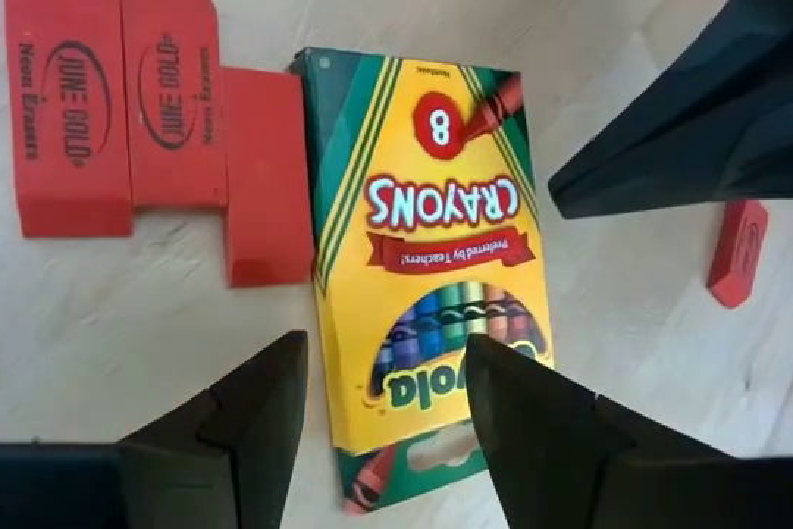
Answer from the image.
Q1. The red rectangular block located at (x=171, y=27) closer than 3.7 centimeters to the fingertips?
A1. no

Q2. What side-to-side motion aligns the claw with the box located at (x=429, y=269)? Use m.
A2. 0.012 meters right

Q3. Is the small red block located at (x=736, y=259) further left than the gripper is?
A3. no

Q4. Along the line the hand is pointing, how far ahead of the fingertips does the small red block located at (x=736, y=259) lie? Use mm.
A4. around 97 millimeters

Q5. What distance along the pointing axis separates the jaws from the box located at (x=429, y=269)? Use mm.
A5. around 16 millimeters

